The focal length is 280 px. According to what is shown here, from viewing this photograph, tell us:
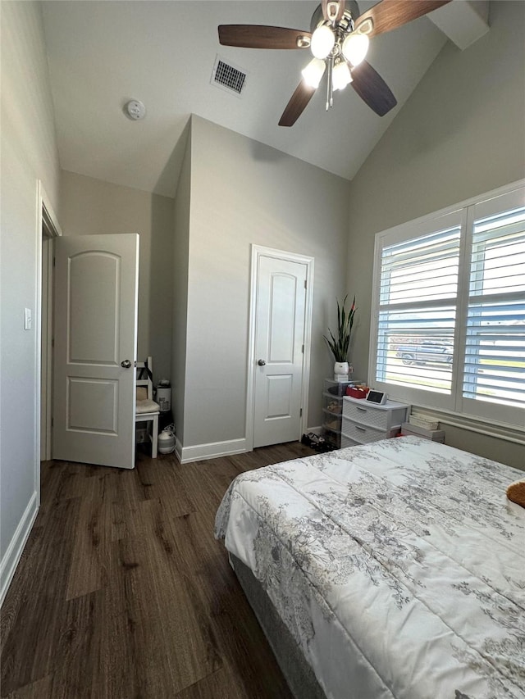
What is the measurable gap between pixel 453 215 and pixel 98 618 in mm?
3371

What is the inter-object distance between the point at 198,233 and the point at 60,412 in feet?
6.68

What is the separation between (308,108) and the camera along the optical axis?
104 inches

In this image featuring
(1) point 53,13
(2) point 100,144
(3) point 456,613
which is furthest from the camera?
(2) point 100,144

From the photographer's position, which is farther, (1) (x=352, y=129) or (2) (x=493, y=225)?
(1) (x=352, y=129)

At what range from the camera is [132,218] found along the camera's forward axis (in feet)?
10.2

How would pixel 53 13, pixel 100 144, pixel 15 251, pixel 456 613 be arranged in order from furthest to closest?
pixel 100 144
pixel 53 13
pixel 15 251
pixel 456 613

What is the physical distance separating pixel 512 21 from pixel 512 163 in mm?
977

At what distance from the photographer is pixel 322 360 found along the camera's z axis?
3371mm

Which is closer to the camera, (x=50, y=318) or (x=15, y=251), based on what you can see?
(x=15, y=251)

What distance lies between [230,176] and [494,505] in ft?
9.95

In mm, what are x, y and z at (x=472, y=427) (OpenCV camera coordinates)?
(1600, 595, 2137)

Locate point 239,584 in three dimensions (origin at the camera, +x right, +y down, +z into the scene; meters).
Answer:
(-0.11, 1.16, 1.38)

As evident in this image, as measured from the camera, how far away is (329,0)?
1.28 meters

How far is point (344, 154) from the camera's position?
3092mm

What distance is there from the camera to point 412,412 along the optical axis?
2561 mm

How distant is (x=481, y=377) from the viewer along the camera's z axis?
209 centimetres

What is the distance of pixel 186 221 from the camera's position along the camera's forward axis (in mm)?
2605

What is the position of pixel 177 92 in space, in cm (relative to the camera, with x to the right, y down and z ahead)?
(-71, -215, 234)

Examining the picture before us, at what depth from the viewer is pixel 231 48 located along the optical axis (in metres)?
2.15

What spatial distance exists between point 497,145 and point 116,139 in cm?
318

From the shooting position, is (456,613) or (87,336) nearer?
(456,613)

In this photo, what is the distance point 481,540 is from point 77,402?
9.33 feet
